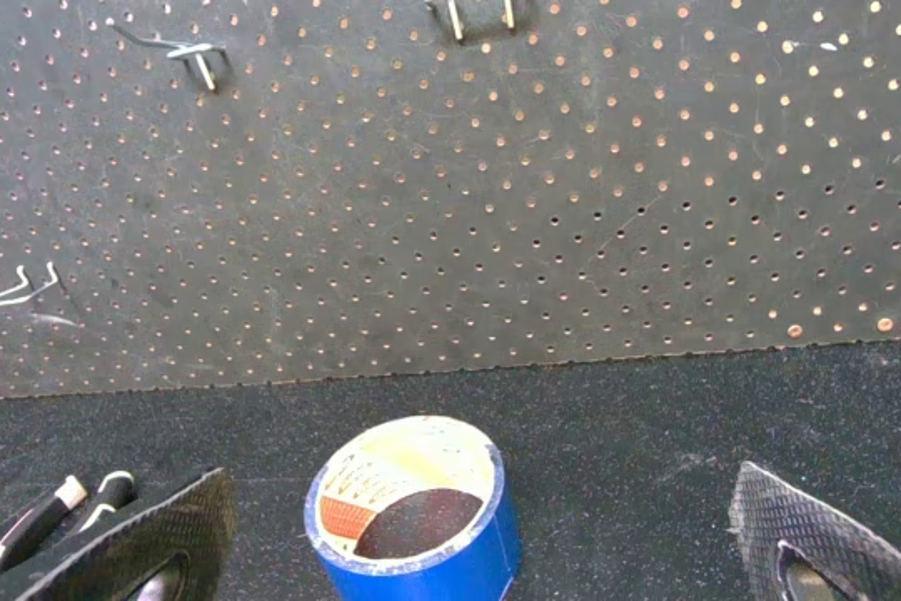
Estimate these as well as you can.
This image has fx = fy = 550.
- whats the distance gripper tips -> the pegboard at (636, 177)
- 10.0in
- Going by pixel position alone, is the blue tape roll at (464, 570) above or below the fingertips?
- below
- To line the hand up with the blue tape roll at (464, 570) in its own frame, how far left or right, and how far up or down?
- 0.3in to the left, 4.7in down
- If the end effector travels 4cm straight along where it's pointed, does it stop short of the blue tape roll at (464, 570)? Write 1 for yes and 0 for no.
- 1
